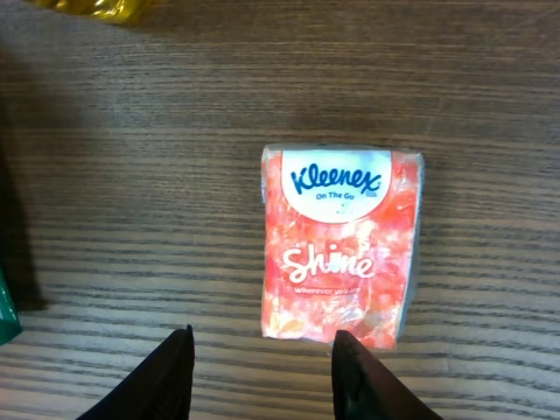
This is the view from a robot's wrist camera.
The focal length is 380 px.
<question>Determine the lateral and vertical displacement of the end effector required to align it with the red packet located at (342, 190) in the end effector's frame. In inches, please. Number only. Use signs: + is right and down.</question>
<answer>[1.1, -0.9]</answer>
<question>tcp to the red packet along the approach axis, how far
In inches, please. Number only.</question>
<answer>1.9</answer>
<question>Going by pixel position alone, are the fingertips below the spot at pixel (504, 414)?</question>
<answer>no</answer>
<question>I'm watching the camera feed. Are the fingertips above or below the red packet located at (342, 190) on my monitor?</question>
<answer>below</answer>
